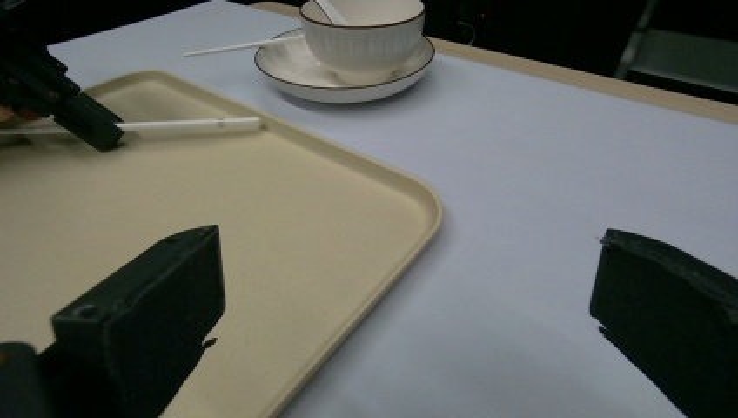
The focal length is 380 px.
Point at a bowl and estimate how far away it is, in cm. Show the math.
Location: (362, 47)
Endpoints: (307, 42), (418, 42)
Span in pixels = 418 − 307 = 111 px
Physical span ≈ 10.2 cm
Depth = focal length × physical span / span in pixels = 380 × 10.2 / 111 = 34.9 cm
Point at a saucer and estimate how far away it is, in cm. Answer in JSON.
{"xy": [288, 65], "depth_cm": 40.0}
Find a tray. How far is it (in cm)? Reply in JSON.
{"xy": [326, 220], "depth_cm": 24.6}
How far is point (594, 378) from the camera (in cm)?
17.0
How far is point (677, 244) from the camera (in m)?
0.223
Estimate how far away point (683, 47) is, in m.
1.306
